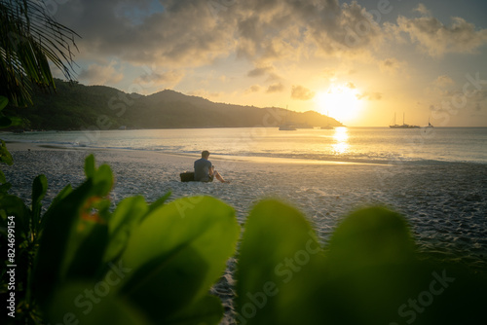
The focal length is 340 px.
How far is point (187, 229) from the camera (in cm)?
33.0
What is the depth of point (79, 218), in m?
0.334
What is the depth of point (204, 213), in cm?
33.0
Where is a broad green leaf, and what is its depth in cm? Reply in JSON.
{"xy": [62, 236], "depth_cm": 33.3}
